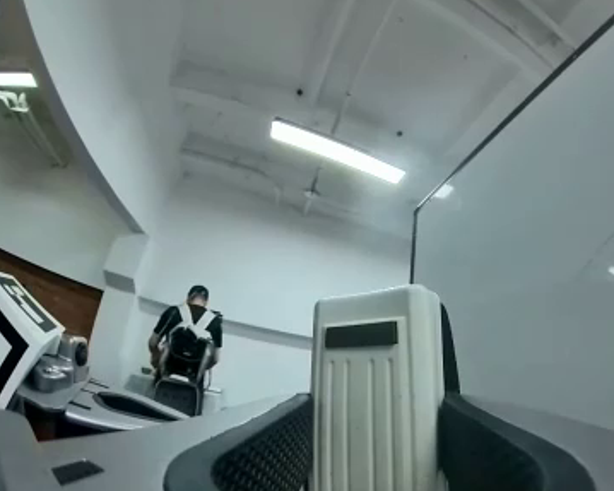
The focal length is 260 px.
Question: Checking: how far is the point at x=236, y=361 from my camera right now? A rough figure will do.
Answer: 3141 millimeters

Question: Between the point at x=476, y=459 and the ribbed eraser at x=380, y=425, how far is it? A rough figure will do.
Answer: 37 millimeters

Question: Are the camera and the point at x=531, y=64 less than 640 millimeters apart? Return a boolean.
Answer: False

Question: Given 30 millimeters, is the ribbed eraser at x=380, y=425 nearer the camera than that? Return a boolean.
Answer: False

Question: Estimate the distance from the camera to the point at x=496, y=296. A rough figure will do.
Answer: 416 millimeters

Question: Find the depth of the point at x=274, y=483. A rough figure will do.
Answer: 73 millimeters

